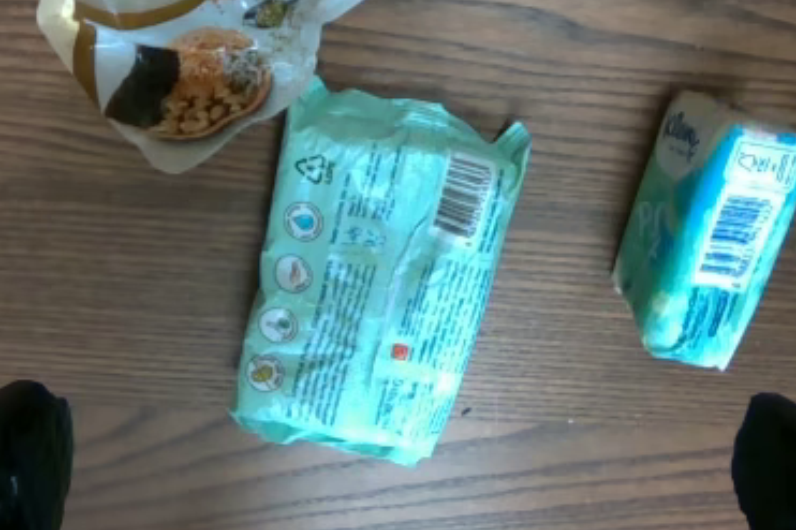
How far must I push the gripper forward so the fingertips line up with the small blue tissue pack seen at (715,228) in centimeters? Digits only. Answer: 9.8
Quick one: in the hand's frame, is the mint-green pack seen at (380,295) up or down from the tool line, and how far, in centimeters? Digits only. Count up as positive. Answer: -6.3
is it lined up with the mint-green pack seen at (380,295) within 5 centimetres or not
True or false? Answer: False
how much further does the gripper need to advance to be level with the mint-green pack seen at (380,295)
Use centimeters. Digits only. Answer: 11.8
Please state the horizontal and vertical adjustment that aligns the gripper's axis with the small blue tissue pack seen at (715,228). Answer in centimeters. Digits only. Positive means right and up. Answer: [+9.0, -2.7]
